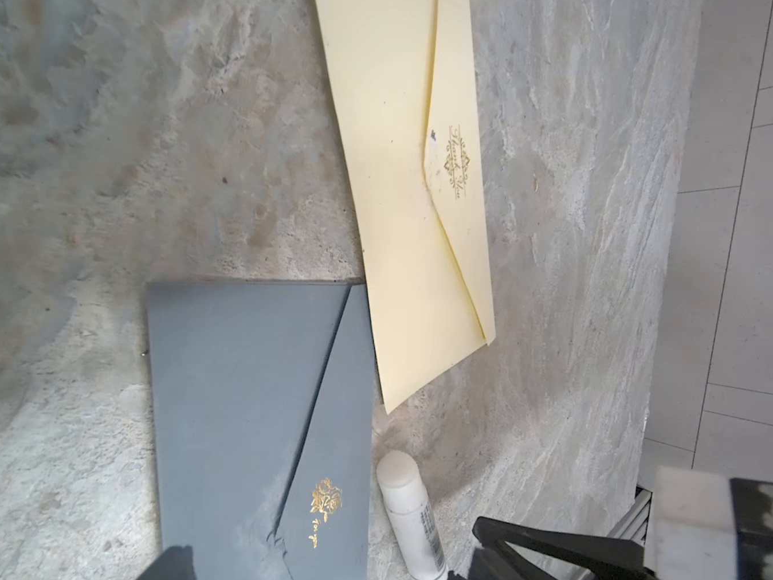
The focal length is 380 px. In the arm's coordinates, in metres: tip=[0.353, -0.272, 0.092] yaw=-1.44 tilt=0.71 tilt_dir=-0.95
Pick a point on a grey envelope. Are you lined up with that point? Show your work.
Grey envelope: at (262, 352)
Spot straight below the gripper: (209, 451)
Error right in the image ~ 0.025 m
Error up in the image ~ 0.036 m
Image right, in the arm's axes = (cos(yaw), sin(yaw)) = (cos(-1.44), sin(-1.44)) = (0.130, -0.991)
Image up, in the arm's axes = (-sin(yaw), cos(yaw)) = (0.991, 0.130)
Move = error right * image right + error up * image up = 0.025 * (0.130, -0.991) + 0.036 * (0.991, 0.130) = (0.039, -0.020) m
Target = tip + move = (0.353, -0.272) + (0.039, -0.020) = (0.392, -0.292) m
Length of the move = sqrt(0.039**2 + (-0.020)**2) = 0.044 m
Lined up (within 0.02 m)? 0.044 >= 0.02, so no
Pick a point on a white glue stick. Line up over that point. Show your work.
White glue stick: at (395, 471)
Spot straight below the gripper: (209, 451)
Error right in the image ~ 0.105 m
Error up in the image ~ -0.038 m
Image right, in the arm's axes = (cos(yaw), sin(yaw)) = (cos(-1.44), sin(-1.44)) = (0.130, -0.991)
Image up, in the arm's axes = (-sin(yaw), cos(yaw)) = (0.991, 0.130)
Move = error right * image right + error up * image up = 0.105 * (0.130, -0.991) + (-0.038) * (0.991, 0.130) = (-0.024, -0.109) m
Target = tip + move = (0.353, -0.272) + (-0.024, -0.109) = (0.329, -0.381) m
Length of the move = sqrt((-0.024)**2 + (-0.109)**2) = 0.112 m
Lined up before moving (within 0.02 m)? 0.112 >= 0.02, so no
